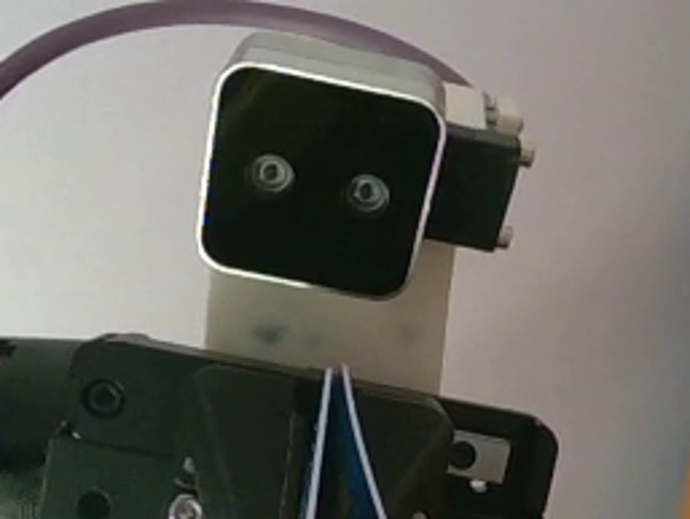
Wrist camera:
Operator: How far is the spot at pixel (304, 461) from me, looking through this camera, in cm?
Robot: 17cm.
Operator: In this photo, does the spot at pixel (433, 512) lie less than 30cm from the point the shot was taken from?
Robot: Yep.
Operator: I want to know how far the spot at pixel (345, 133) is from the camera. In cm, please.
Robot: 19cm.
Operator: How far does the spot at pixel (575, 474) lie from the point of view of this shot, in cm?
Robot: 82cm.
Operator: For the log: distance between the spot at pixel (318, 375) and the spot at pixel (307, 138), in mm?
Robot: 48mm.
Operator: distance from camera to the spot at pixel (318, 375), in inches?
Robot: 8in.
